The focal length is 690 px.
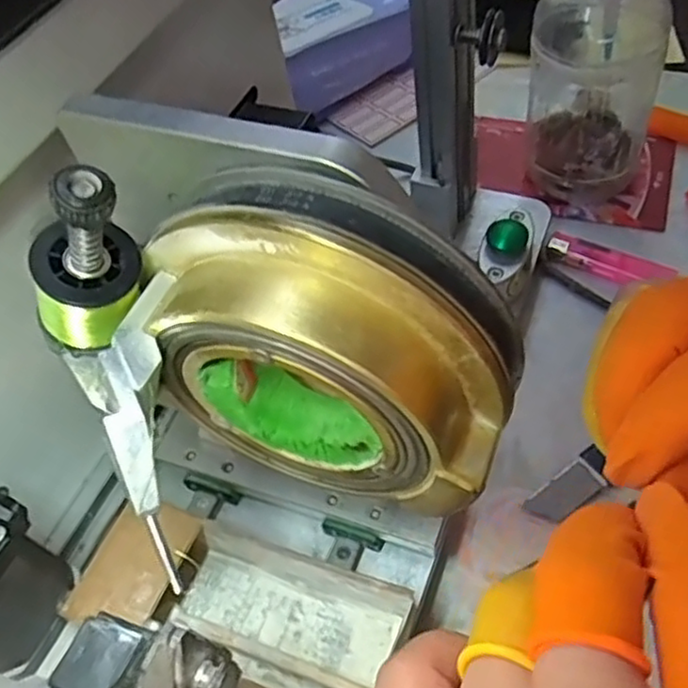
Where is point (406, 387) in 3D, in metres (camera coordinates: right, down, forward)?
(0.016, 0.011, 0.177)

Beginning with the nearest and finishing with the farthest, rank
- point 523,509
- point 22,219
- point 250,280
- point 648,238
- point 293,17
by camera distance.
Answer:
point 250,280
point 22,219
point 523,509
point 648,238
point 293,17

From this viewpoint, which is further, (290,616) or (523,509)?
(523,509)

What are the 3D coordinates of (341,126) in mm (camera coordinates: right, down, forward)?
(-1, -167, 529)

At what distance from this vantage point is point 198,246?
190 mm

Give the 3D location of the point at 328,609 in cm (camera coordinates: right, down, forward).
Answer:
(-0.5, 11.2, 29.4)

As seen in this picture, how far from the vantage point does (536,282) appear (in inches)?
16.18

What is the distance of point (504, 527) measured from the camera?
324 mm

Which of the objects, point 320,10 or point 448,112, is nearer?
point 448,112

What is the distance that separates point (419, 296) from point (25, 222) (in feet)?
0.60

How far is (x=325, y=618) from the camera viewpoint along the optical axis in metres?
0.29

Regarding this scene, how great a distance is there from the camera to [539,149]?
427mm

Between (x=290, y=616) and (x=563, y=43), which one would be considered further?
(x=563, y=43)

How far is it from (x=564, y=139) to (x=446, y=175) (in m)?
0.10

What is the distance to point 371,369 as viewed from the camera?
0.17m

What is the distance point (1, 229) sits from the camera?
0.903 ft

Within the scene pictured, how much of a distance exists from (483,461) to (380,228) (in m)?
0.07

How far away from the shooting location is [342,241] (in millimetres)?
168

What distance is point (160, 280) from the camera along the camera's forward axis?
20.7 cm

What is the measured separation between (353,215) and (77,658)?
14.3cm

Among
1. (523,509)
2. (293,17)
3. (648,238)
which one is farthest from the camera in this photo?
(293,17)

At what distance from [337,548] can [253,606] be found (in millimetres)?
42
